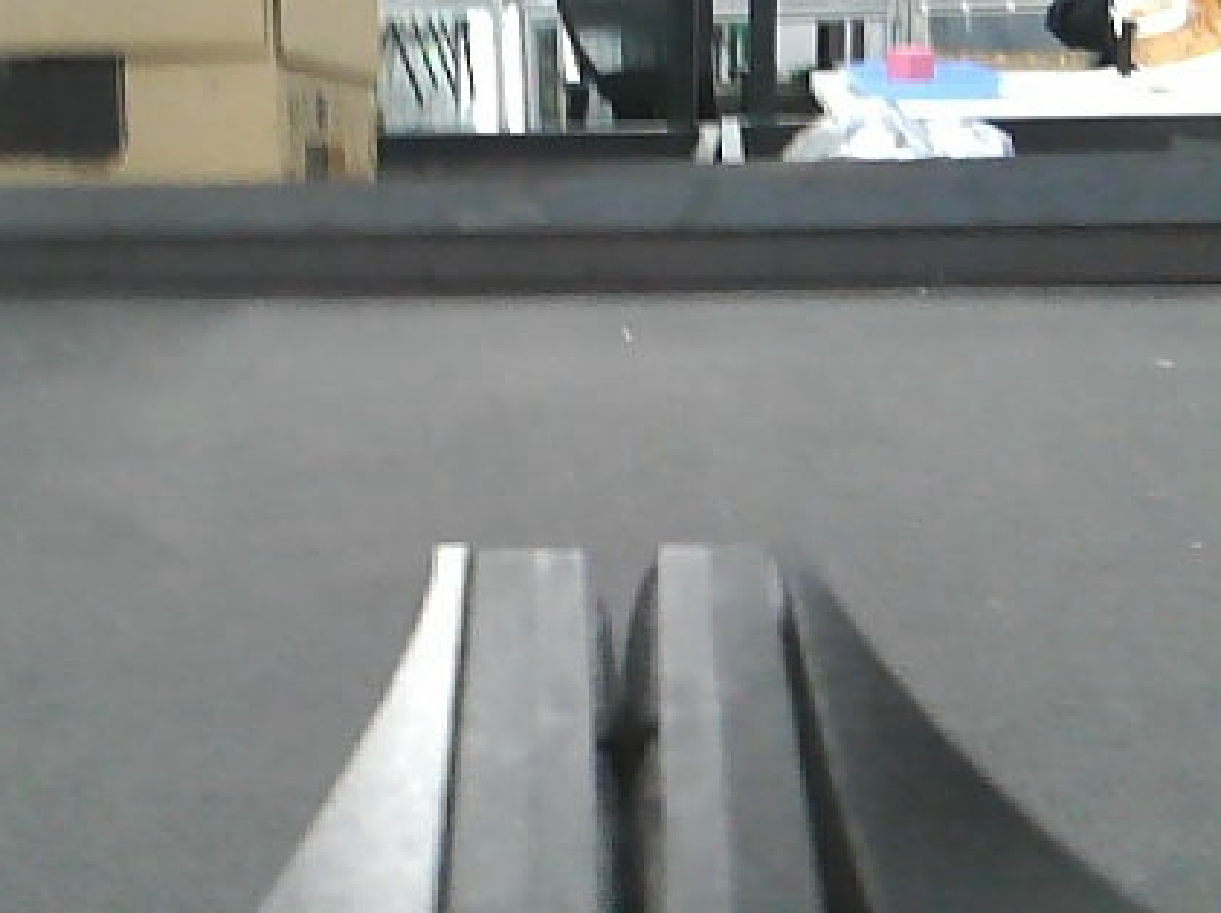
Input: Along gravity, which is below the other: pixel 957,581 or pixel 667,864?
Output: pixel 957,581
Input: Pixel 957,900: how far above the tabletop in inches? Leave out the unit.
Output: 7.7
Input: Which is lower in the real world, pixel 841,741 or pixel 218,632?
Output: pixel 218,632
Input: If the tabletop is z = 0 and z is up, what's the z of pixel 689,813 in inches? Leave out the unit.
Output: 7.7
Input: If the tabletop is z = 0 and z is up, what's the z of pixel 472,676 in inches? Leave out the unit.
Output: 7.8
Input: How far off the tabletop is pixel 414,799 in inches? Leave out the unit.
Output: 7.7
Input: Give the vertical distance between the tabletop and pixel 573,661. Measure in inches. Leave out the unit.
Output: 7.8
